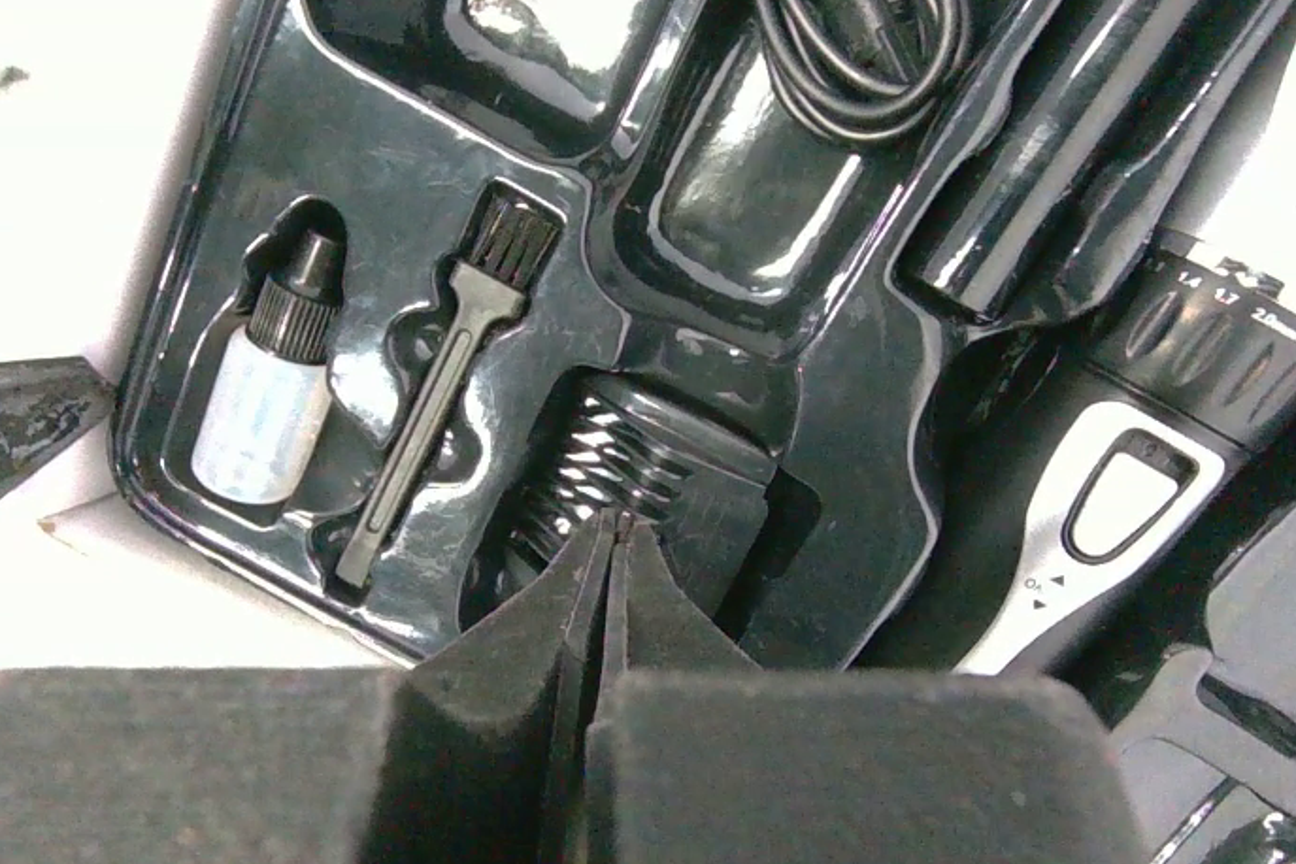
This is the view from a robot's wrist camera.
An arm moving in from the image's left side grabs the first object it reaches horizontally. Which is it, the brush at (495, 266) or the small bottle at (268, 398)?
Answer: the small bottle
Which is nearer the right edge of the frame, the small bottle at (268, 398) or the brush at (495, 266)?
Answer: the brush
